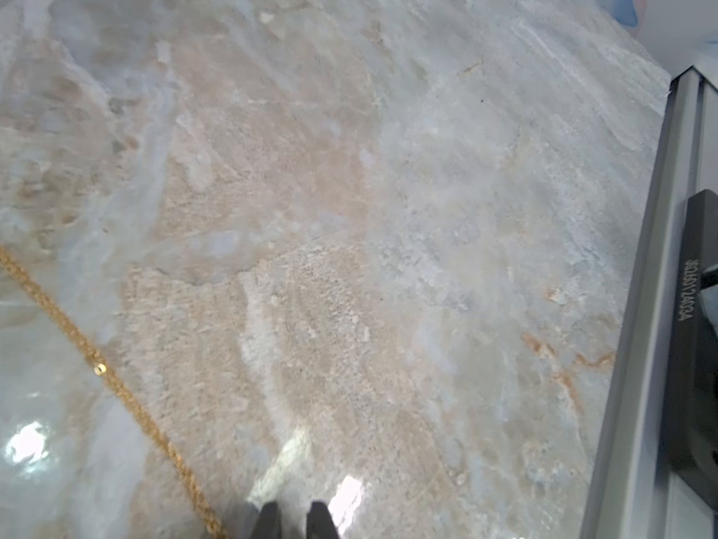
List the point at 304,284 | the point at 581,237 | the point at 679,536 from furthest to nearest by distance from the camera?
the point at 581,237
the point at 679,536
the point at 304,284

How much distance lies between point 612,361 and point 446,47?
0.554 ft

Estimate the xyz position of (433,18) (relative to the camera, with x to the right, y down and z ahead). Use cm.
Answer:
(3.9, -13.2, 24.6)

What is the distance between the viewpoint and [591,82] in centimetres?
31.5

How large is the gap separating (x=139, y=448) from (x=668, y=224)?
0.977 feet

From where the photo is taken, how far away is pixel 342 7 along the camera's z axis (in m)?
0.206

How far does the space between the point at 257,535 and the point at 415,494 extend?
5.6 cm

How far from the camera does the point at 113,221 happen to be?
10.6 cm

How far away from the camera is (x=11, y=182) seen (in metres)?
0.096

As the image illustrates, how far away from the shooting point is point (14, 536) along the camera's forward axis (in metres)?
0.070

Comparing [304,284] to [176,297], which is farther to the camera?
[304,284]

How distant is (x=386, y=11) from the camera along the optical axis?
0.225m

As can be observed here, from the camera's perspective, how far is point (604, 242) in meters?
0.232

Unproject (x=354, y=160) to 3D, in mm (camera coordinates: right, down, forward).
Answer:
(-3, -40, 165)

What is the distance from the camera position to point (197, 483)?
0.299ft

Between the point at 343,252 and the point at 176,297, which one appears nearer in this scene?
the point at 176,297

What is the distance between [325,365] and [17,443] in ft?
0.254
